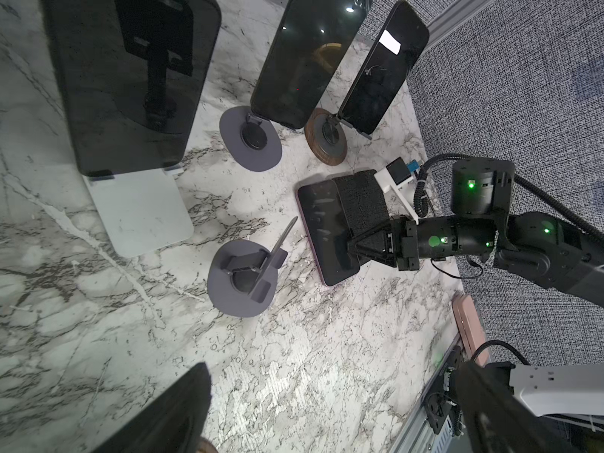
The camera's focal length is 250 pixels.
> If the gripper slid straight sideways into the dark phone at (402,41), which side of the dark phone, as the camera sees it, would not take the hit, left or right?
Right.
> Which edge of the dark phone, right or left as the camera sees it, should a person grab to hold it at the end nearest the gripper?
Left.
